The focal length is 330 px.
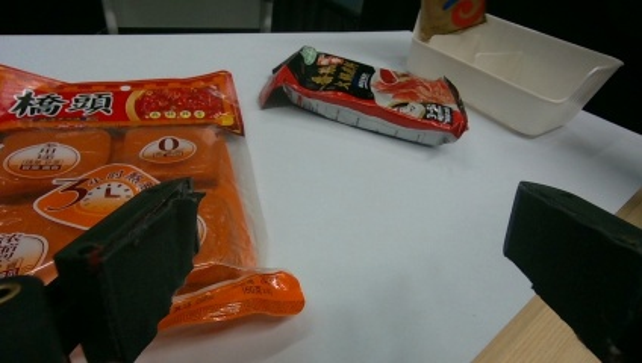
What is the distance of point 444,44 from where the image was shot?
18.67 inches

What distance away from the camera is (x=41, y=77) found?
0.271 metres

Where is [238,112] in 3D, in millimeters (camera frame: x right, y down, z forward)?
(-75, -63, 297)

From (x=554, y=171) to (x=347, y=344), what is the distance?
31.2cm

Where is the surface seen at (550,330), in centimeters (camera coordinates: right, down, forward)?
(13.3, 8.7, 19.0)

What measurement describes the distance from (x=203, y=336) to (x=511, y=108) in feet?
1.316

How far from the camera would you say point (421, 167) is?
303mm

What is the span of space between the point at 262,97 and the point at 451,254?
0.746 feet

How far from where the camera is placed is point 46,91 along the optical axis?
267 millimetres

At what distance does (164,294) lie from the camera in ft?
0.238

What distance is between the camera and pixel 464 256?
225 millimetres

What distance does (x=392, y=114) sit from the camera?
1.024 ft

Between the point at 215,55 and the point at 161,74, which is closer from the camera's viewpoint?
the point at 161,74

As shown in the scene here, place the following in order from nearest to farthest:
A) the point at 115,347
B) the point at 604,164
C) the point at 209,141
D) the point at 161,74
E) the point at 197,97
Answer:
the point at 115,347 → the point at 209,141 → the point at 197,97 → the point at 161,74 → the point at 604,164

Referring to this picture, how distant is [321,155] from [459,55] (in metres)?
0.357

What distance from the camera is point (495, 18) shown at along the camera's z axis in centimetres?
49.3

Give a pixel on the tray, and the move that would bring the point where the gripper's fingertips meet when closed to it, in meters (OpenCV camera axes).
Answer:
(523,74), offset (0.289, -0.166, 0.369)

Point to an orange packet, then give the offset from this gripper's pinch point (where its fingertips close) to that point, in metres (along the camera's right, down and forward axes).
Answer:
[114,165], offset (-0.136, -0.017, 0.085)

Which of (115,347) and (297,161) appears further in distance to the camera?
(297,161)
